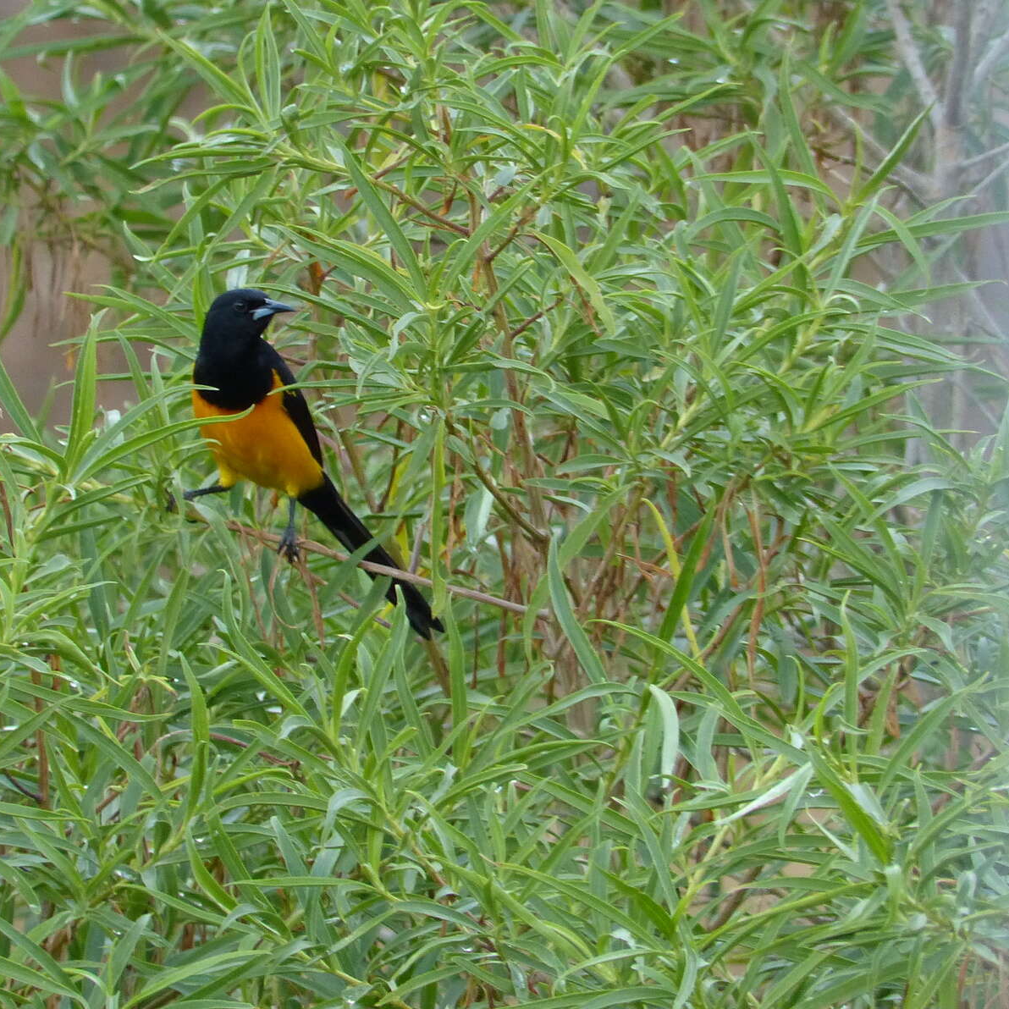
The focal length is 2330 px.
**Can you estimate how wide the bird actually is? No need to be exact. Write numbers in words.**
Seven centimetres

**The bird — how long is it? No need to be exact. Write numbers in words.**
Nineteen centimetres

